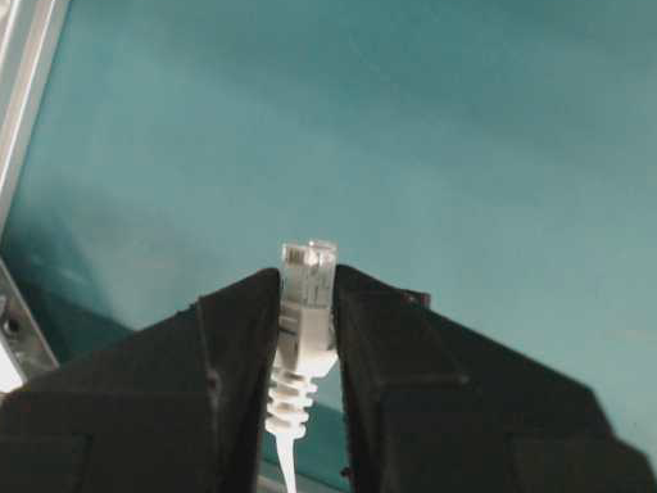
> Does the spot at (385, 292) or the spot at (563, 66) sit farther from the camera?
spot at (563, 66)
> Please verify whether the lens is less than 40cm from the spot at (458, 130). Return a boolean.
true
> In this picture, how far from the camera is the spot at (367, 138)? Use cm. Leave out the unit.
21.7
> Estimate how far from the lens the spot at (300, 43) is. Use cm. Leave out the unit.
21.5
> What is the true 3D distance from the spot at (112, 234) to the spot at (211, 147)? Use cm. Leave out the unit.
3.7
> Is the spot at (112, 234) in excess of 10cm from the lens? Return a boolean.
true
